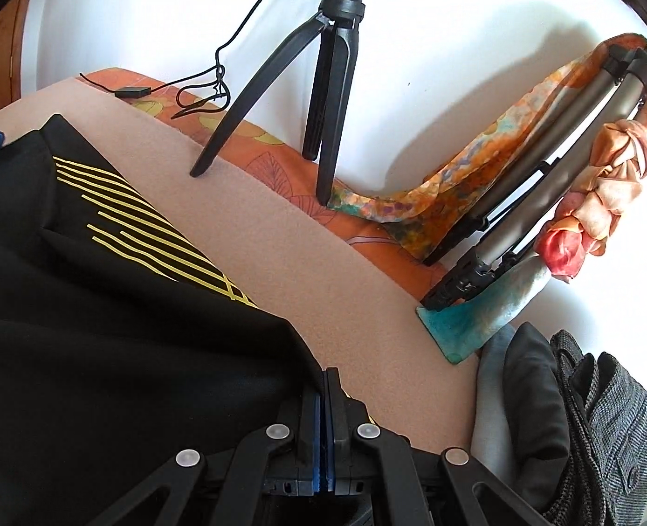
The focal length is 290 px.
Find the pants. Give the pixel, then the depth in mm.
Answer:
(103, 302), 116 mm

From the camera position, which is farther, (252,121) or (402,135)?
(252,121)

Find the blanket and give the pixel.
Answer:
(336, 279)

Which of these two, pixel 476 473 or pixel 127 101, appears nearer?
pixel 476 473

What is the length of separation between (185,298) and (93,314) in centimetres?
5.3

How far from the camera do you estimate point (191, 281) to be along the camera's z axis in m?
0.148

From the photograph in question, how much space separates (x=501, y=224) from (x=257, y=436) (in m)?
0.186

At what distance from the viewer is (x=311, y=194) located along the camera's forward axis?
260 mm

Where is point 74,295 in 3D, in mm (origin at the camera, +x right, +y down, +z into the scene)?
(-130, 12, 110)

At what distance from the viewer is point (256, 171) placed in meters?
0.253

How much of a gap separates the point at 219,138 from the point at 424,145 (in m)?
0.175

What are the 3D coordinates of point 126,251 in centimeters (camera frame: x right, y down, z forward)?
(-11.7, -1.1, 14.4)

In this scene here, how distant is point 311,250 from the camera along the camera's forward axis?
21.2cm

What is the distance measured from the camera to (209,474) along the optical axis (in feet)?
0.186

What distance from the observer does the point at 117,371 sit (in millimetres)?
102

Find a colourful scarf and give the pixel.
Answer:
[614, 158]

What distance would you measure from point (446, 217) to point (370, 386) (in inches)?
5.92

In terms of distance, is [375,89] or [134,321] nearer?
[134,321]

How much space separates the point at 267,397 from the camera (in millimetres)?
124

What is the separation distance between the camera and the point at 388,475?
5.4cm
